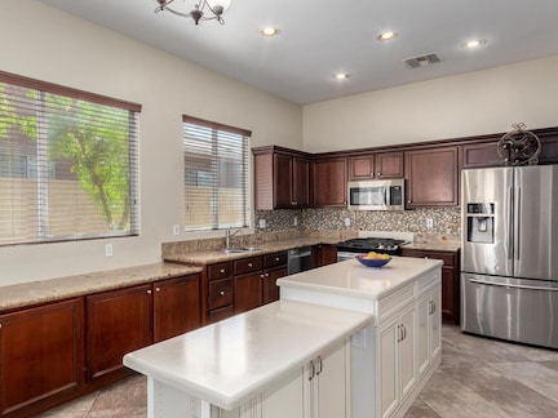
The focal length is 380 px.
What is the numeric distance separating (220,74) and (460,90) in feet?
10.2

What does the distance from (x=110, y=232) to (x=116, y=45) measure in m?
1.79

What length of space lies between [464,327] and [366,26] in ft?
11.0

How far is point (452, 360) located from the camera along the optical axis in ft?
12.3

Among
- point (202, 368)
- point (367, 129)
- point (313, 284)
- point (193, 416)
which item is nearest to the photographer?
point (202, 368)

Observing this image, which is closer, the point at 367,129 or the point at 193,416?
the point at 193,416

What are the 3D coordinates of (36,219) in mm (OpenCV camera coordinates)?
(-1964, 89, 2823)

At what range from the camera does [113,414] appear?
2.53m

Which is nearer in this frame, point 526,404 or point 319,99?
point 526,404

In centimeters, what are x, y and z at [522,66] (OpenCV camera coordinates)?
(284, -169, 495)

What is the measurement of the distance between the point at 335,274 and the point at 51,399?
219 cm

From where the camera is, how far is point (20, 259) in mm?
2669

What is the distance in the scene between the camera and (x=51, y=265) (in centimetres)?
289

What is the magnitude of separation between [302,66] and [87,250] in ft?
10.6

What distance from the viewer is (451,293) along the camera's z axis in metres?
4.77

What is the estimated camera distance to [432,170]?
519 centimetres

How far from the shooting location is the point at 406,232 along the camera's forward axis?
18.5 feet

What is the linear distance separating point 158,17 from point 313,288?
2.63 meters

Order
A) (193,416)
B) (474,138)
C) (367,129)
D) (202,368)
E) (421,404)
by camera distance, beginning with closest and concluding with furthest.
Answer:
1. (202,368)
2. (193,416)
3. (421,404)
4. (474,138)
5. (367,129)

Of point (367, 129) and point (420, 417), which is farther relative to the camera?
point (367, 129)

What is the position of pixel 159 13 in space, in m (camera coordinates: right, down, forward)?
(-1.03, -1.67, 3.13)

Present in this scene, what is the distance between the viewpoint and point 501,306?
4321mm

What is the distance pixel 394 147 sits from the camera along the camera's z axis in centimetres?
542
